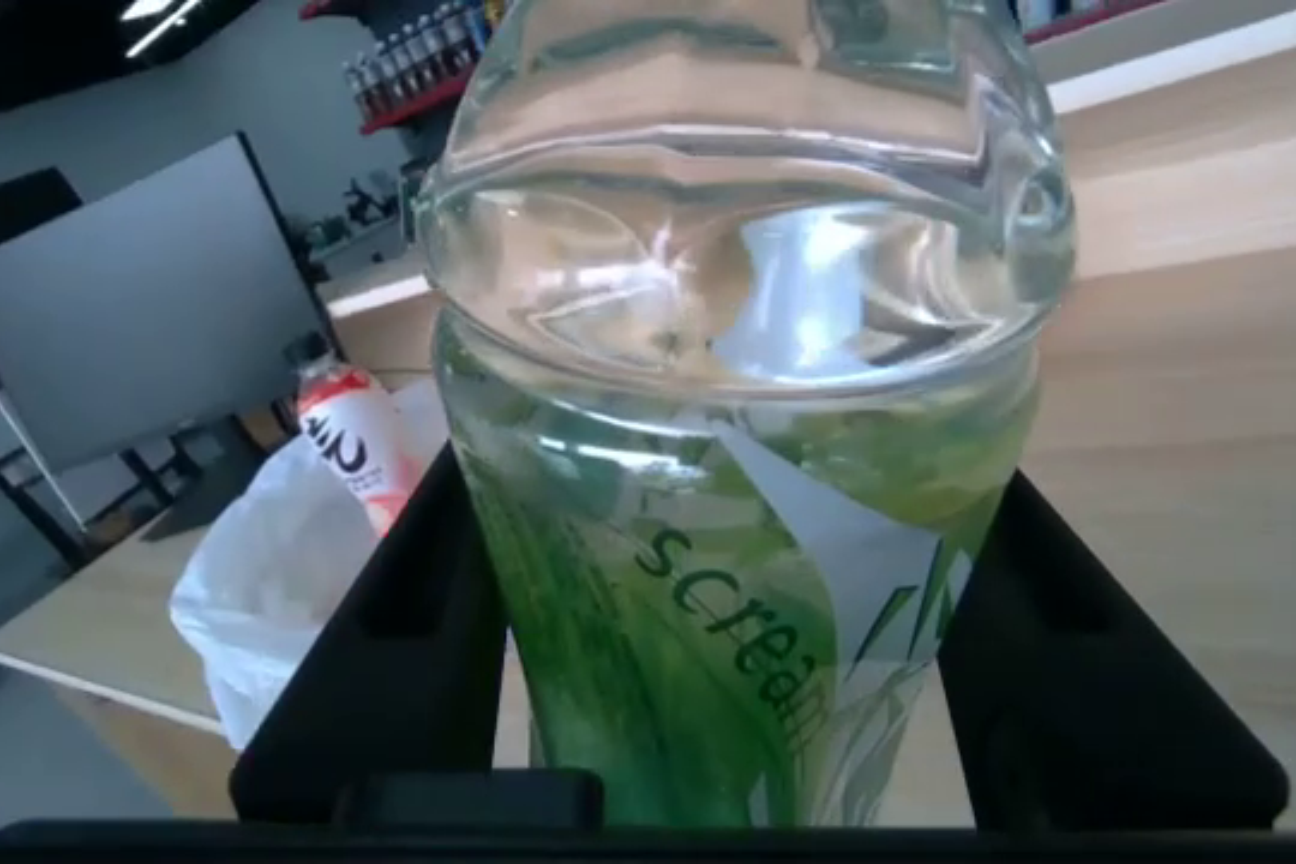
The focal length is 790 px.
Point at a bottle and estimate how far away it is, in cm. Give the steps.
Pixel: (351, 418)
Opposite edges: (320, 453), (390, 399)
Apparent span = √((390 − 320)² + (453 − 399)²) = 88 px
Actual span ≈ 6.2 cm
Depth = focal length × actual span ÷ apparent span = 790 × 6.2 ÷ 88 = 55.7 cm
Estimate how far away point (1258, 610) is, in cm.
32.7
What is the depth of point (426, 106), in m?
2.297
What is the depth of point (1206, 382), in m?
0.450
